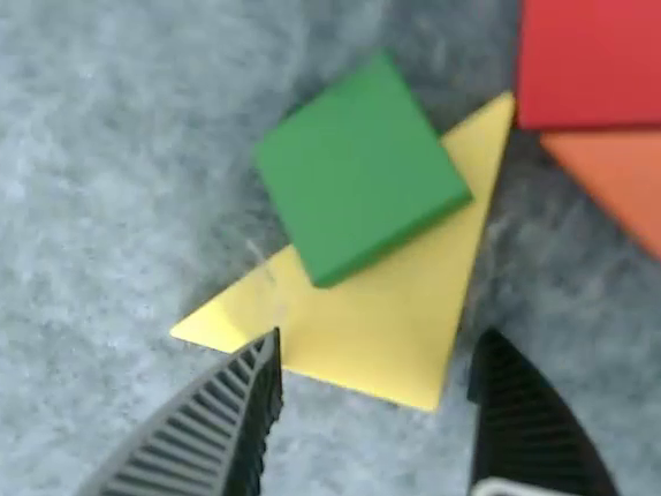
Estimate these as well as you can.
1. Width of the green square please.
1.5 inches
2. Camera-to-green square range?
4.4 inches
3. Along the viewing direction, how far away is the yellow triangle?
4.9 inches
